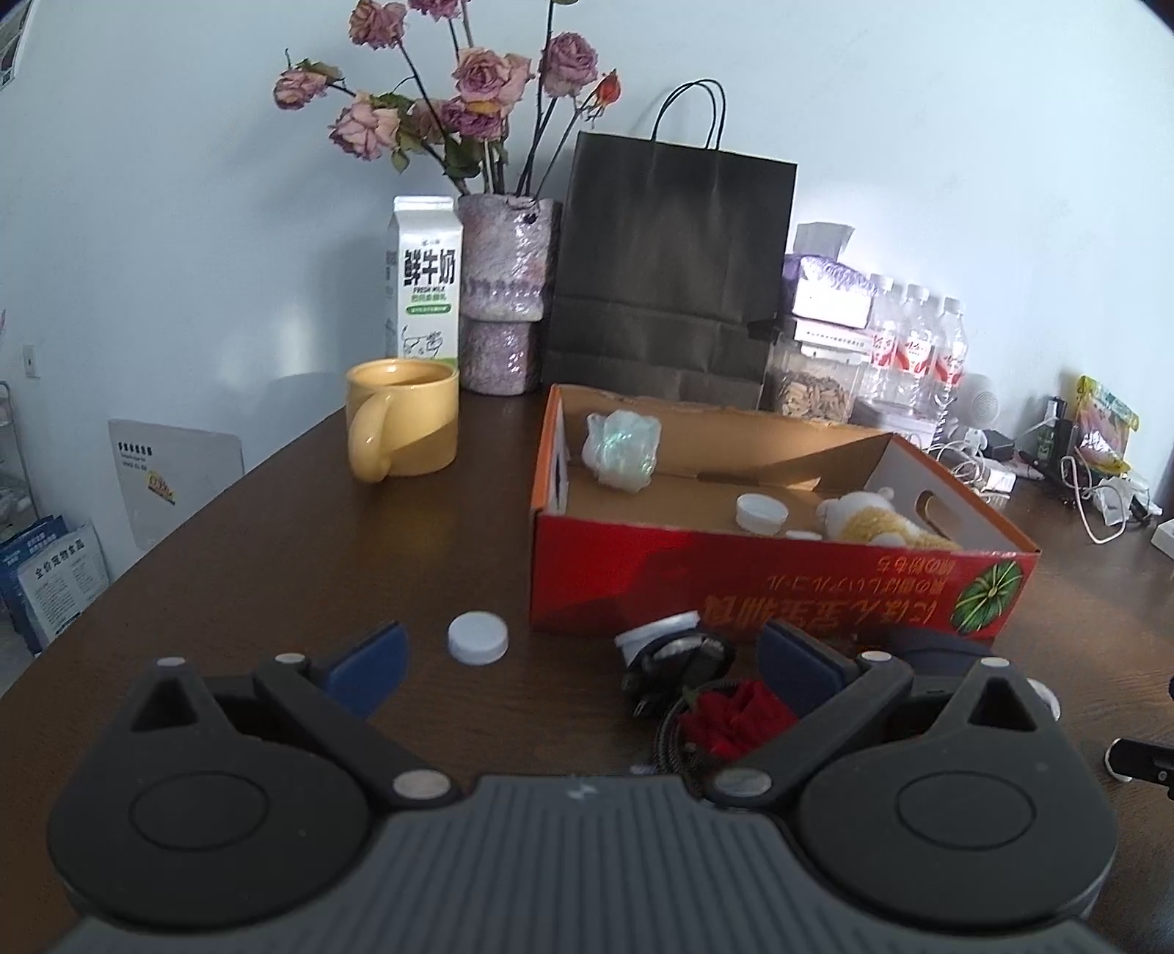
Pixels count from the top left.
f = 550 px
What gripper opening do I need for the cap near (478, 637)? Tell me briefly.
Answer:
The width of the cap near (478, 637) is 0.030 m.
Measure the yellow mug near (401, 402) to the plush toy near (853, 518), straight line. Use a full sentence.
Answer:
The distance of the yellow mug near (401, 402) from the plush toy near (853, 518) is about 0.333 m.
